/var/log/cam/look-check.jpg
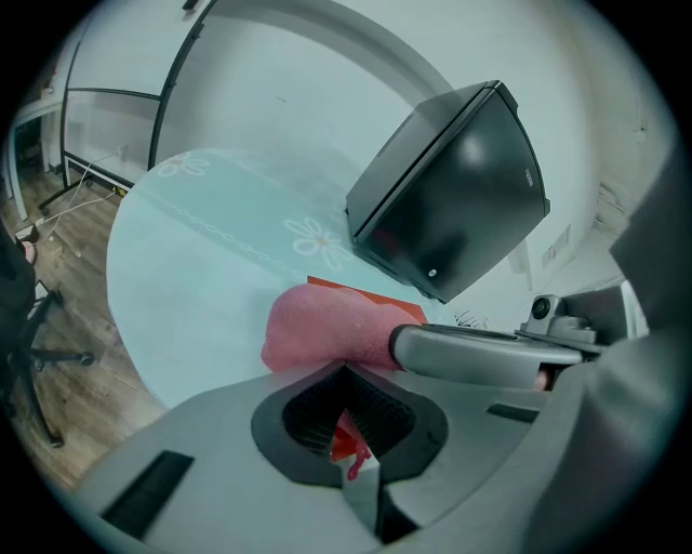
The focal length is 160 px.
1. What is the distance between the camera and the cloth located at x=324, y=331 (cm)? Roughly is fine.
11
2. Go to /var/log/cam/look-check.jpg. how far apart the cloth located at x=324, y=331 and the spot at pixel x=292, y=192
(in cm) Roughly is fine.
42
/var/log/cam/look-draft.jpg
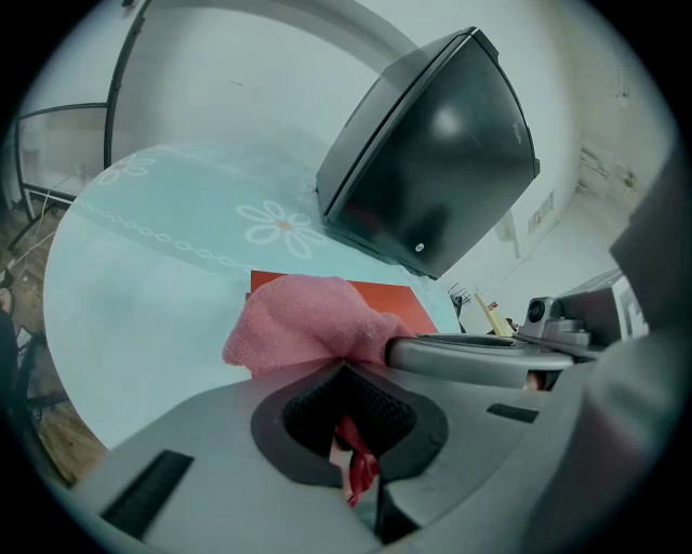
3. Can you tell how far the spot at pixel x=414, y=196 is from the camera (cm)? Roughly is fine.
26
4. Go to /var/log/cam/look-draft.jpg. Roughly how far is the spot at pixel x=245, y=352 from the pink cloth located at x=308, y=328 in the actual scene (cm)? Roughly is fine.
5
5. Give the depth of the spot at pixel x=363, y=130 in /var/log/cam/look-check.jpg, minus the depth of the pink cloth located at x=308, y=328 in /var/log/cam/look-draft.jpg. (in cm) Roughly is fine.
50
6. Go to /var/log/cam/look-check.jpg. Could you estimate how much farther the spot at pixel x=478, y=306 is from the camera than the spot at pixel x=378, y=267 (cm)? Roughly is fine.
132
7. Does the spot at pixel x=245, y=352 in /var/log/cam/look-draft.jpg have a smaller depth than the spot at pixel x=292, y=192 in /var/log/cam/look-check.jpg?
Yes
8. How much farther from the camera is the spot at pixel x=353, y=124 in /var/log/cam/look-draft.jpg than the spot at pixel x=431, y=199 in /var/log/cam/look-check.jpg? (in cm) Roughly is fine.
5
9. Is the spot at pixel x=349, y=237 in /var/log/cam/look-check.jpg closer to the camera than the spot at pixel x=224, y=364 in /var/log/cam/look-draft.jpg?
No
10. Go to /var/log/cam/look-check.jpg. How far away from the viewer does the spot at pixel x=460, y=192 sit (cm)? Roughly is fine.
26
